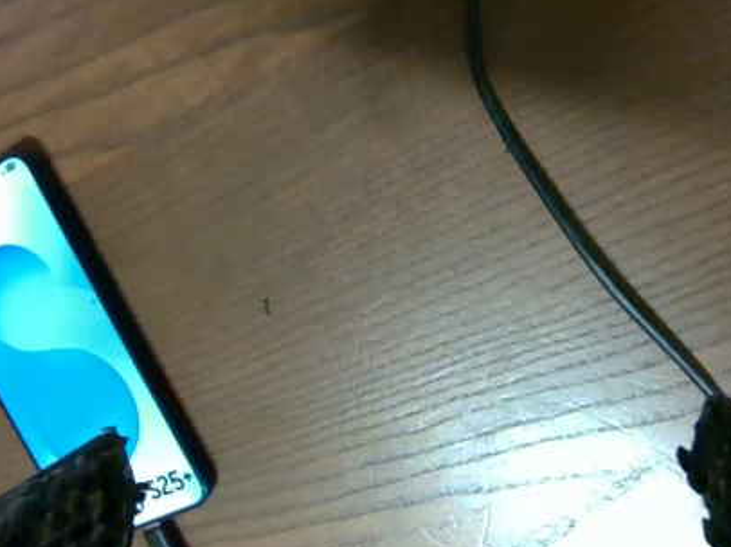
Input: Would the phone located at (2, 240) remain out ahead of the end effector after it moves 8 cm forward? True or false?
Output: true
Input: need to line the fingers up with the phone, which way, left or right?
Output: left
